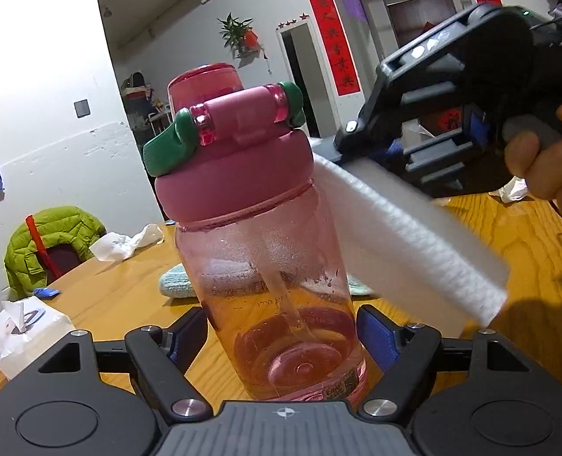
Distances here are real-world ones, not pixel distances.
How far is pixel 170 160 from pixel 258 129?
3.0cm

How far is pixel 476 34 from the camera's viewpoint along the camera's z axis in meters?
0.099

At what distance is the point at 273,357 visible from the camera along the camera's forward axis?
121 millimetres

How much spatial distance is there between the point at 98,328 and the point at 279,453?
39.3 cm

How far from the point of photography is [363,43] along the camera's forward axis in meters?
3.059

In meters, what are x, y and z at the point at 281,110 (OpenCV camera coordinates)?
(0.000, -0.038, 0.100)

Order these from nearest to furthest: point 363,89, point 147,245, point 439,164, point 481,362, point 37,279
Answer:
point 481,362 < point 439,164 < point 147,245 < point 37,279 < point 363,89

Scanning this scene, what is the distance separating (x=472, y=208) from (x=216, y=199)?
0.373 m

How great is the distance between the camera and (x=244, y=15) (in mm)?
2846

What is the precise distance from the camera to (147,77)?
3693 millimetres

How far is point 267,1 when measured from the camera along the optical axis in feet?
8.845

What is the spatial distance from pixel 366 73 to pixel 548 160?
3.338 m

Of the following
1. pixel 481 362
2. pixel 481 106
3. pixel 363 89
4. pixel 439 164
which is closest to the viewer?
pixel 481 362

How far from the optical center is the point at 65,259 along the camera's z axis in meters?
1.255

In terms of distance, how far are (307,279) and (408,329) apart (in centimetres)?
4.0

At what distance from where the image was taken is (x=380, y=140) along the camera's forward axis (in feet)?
0.502

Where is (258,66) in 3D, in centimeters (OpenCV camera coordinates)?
(-23.2, -165.4, 304.8)

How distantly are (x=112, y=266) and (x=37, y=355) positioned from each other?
354 millimetres

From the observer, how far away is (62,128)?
1439 millimetres

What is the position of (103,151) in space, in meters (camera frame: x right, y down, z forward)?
(-1.026, -0.448, 1.658)

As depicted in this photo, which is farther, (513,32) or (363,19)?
(363,19)

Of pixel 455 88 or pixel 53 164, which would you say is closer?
pixel 455 88

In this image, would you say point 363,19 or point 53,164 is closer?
point 53,164
